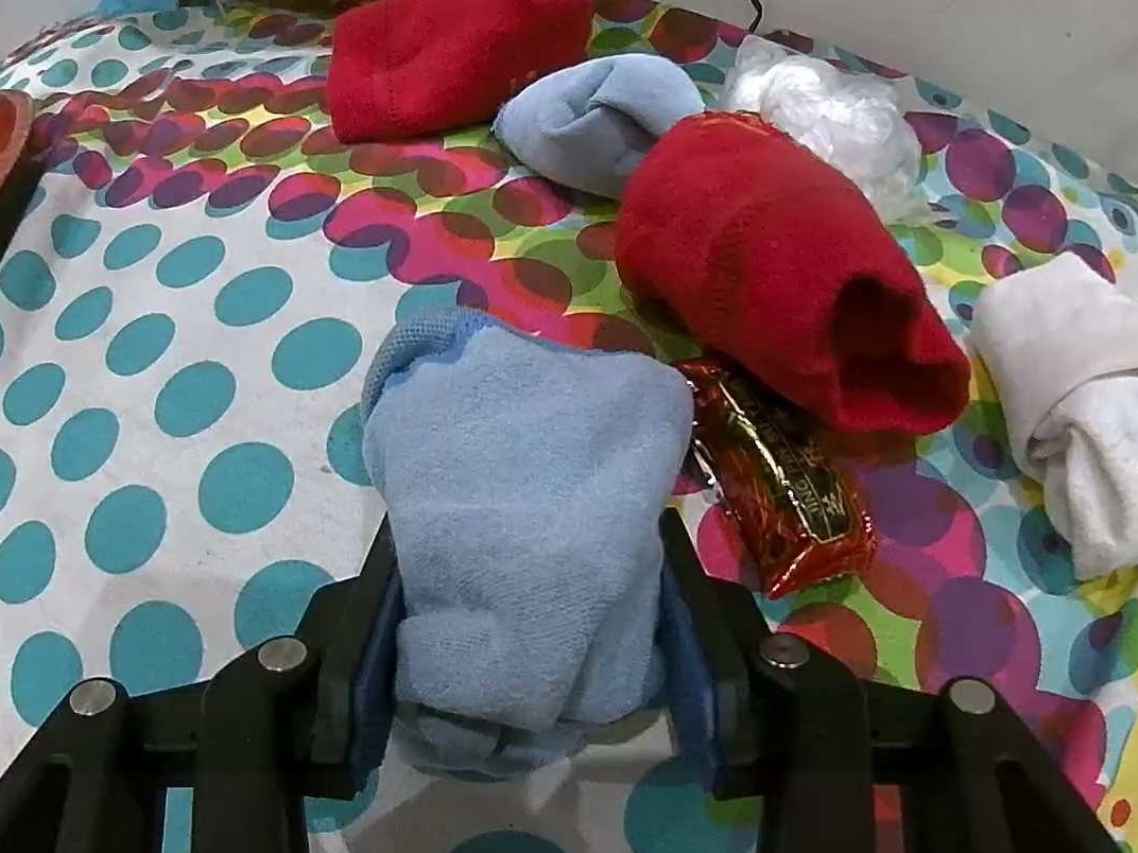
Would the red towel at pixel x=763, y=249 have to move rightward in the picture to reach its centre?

no

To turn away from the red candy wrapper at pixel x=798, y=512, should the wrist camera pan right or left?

left

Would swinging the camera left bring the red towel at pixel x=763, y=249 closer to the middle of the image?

no

